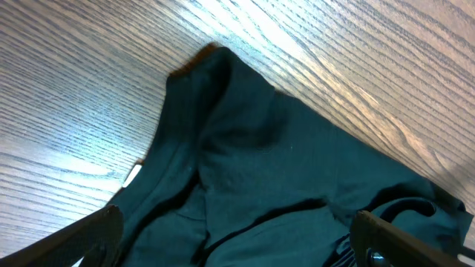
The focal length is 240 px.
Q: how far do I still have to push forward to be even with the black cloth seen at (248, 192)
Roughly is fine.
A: About 0.11m.
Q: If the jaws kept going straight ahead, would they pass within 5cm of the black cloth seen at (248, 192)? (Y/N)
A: N.
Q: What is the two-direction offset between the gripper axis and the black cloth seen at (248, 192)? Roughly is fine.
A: Right 0.01m and down 0.08m.
